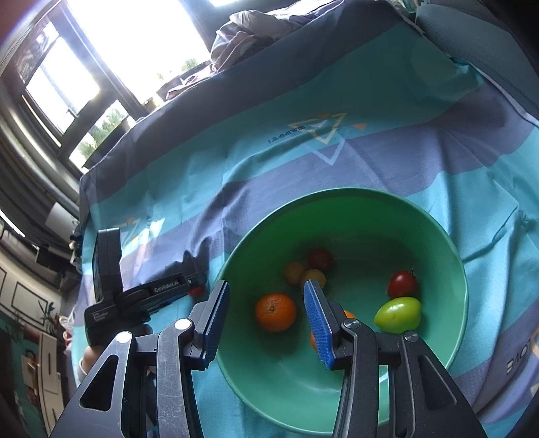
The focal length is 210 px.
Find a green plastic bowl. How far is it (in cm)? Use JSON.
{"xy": [375, 233], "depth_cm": 19.2}
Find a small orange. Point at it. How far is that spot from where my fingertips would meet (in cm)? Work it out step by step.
Where the fingertips would meet: pixel (270, 288), depth ~ 12.9 cm
Small orange: pixel (276, 311), depth ~ 18.6 cm
Ahead = object depth - fingertip depth = 18.6 - 12.9 = 5.7 cm
Right of the fingertips ~ 0.6 cm
Down from the fingertips ~ 3.9 cm
Straight-line distance = sqrt(ahead**2 + right**2 + down**2) = sqrt(5.7**2 + 0.6**2 + 3.9**2) = 6.9 cm
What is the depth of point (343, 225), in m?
0.20
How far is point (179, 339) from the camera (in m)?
0.07
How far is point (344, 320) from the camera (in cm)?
7.9
